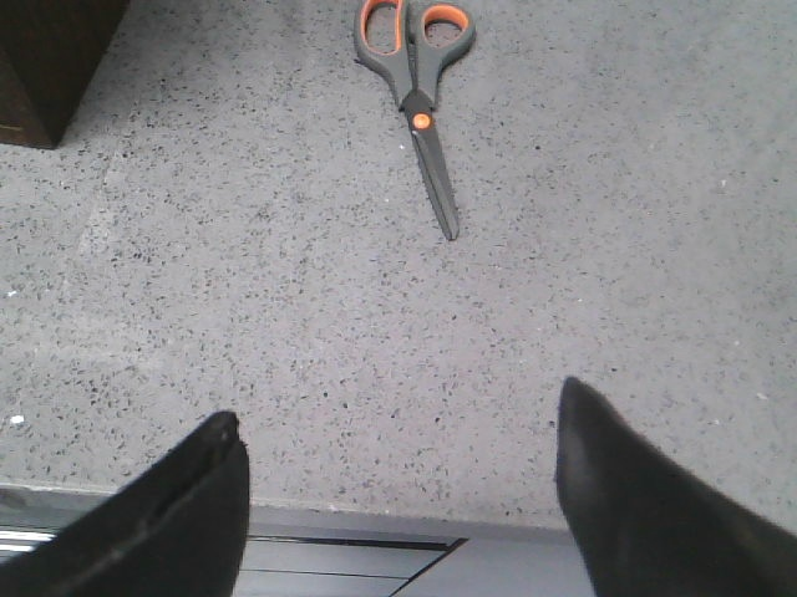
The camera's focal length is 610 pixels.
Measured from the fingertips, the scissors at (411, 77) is 0.304 metres away.
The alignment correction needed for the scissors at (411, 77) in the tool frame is 0.005 metres right and 0.057 metres up.
